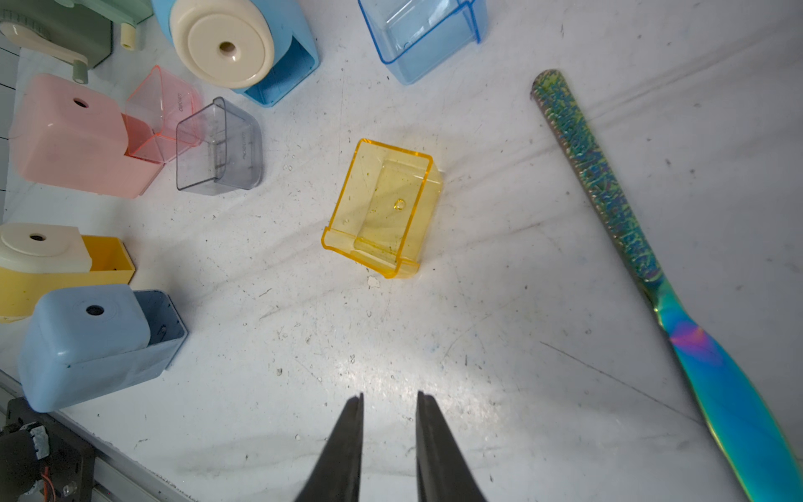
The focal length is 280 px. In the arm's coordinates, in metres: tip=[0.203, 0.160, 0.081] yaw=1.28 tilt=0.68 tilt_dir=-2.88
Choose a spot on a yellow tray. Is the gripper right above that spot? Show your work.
Yellow tray: at (382, 208)
Spot straight below the gripper: (440, 359)
Error right in the picture ≈ -0.036 m
Error up in the picture ≈ 0.084 m
Picture right, in the arm's axes = (cos(yaw), sin(yaw)) = (cos(1.28), sin(1.28)) = (0.287, 0.958)
Picture up, in the arm's axes = (-sin(yaw), cos(yaw)) = (-0.958, 0.287)
Move = error right · picture right + error up · picture up = -0.036 · (0.287, 0.958) + 0.084 · (-0.958, 0.287) = (-0.091, -0.010) m
Goal = tip + move = (0.203, 0.160) + (-0.091, -0.010) = (0.112, 0.150) m
Length of the move = √((-0.091)² + (-0.010)²) = 0.092 m
Lined up (within 0.02 m)? 0.092 ≥ 0.02, so no
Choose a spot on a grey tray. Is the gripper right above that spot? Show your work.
Grey tray: at (221, 147)
Spot straight below the gripper: (440, 359)
Error right in the picture ≈ -0.149 m
Error up in the picture ≈ 0.130 m
Picture right, in the arm's axes = (cos(yaw), sin(yaw)) = (cos(1.28), sin(1.28)) = (0.287, 0.958)
Picture up, in the arm's axes = (-sin(yaw), cos(yaw)) = (-0.958, 0.287)
Move = error right · picture right + error up · picture up = -0.149 · (0.287, 0.958) + 0.130 · (-0.958, 0.287) = (-0.167, -0.105) m
Goal = tip + move = (0.203, 0.160) + (-0.167, -0.105) = (0.036, 0.055) m
Length of the move = √((-0.167)² + (-0.105)²) = 0.197 m
Lined up (within 0.02 m)? 0.197 ≥ 0.02, so no
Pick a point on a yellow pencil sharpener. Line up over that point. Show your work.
Yellow pencil sharpener: at (57, 265)
Spot straight below the gripper: (440, 359)
Error right in the picture ≈ -0.293 m
Error up in the picture ≈ 0.051 m
Picture right, in the arm's axes = (cos(yaw), sin(yaw)) = (cos(1.28), sin(1.28)) = (0.287, 0.958)
Picture up, in the arm's axes = (-sin(yaw), cos(yaw)) = (-0.958, 0.287)
Move = error right · picture right + error up · picture up = -0.293 · (0.287, 0.958) + 0.051 · (-0.958, 0.287) = (-0.133, -0.266) m
Goal = tip + move = (0.203, 0.160) + (-0.133, -0.266) = (0.070, -0.106) m
Length of the move = √((-0.133)² + (-0.266)²) = 0.297 m
Lined up before the move (within 0.02 m)? 0.297 ≥ 0.02, so no
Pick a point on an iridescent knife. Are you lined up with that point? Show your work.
Iridescent knife: at (608, 196)
Spot straight below the gripper: (440, 359)
Error right in the picture ≈ 0.081 m
Error up in the picture ≈ 0.078 m
Picture right, in the arm's axes = (cos(yaw), sin(yaw)) = (cos(1.28), sin(1.28)) = (0.287, 0.958)
Picture up, in the arm's axes = (-sin(yaw), cos(yaw)) = (-0.958, 0.287)
Move = error right · picture right + error up · picture up = 0.081 · (0.287, 0.958) + 0.078 · (-0.958, 0.287) = (-0.051, 0.100) m
Goal = tip + move = (0.203, 0.160) + (-0.051, 0.100) = (0.152, 0.260) m
Length of the move = √((-0.051)² + 0.100²) = 0.112 m
Lined up (within 0.02 m)? 0.112 ≥ 0.02, so no
